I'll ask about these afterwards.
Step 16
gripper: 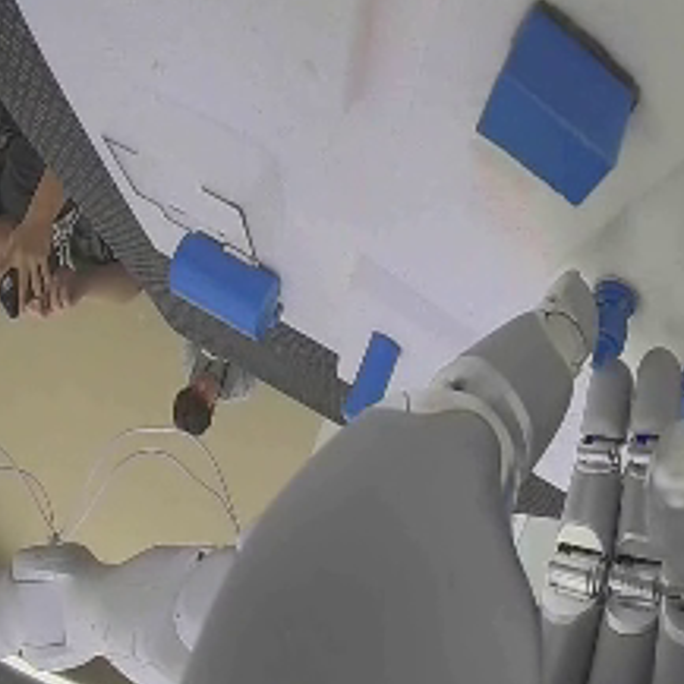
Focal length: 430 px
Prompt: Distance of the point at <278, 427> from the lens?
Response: 2.41 m.

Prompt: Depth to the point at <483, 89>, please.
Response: 0.09 m.

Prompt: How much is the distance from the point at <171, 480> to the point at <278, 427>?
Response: 0.66 m.

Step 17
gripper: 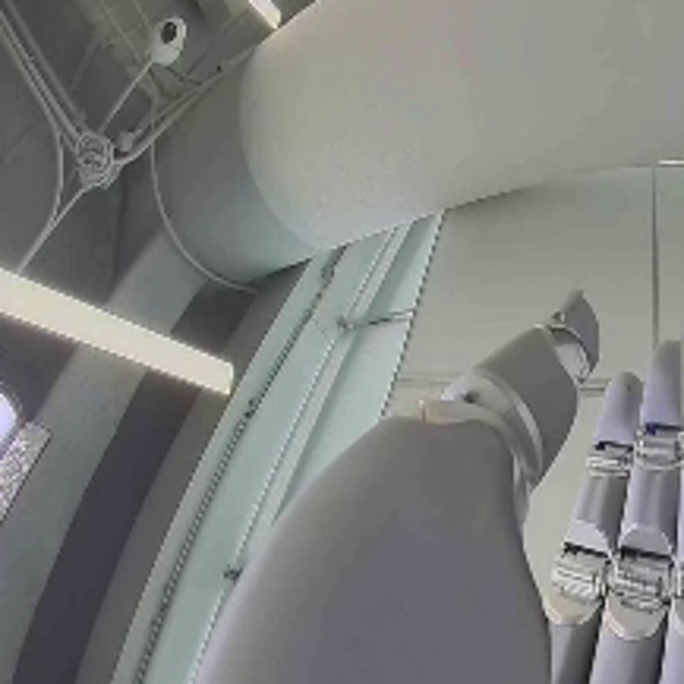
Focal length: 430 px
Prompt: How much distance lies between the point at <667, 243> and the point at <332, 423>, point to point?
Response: 1.55 m.

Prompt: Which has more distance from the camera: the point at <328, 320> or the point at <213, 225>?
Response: The point at <328, 320>.

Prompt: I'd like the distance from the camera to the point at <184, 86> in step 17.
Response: 2.15 m.

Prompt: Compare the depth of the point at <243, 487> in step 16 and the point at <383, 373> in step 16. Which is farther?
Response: The point at <243, 487> in step 16.

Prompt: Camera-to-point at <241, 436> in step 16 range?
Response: 2.54 m.

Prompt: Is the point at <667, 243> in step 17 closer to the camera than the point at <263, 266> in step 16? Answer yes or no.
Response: No.

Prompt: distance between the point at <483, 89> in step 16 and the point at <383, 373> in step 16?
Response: 0.13 m.

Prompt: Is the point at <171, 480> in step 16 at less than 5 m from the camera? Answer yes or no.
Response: Yes.

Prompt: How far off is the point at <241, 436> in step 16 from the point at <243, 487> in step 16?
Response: 0.25 m.

